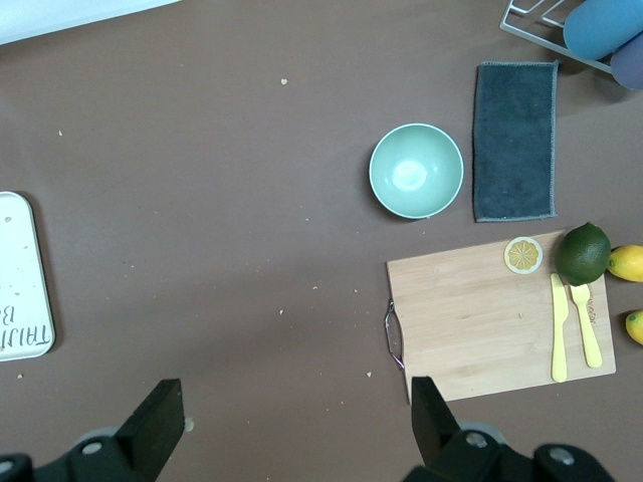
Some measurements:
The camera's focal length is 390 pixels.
lens-to-pixel 244,448 distance:
632 mm
pixel 628,248 range from camera:
575 mm
pixel 109,308 distance to camera:
617 mm
pixel 97,209 range from camera:
605 mm
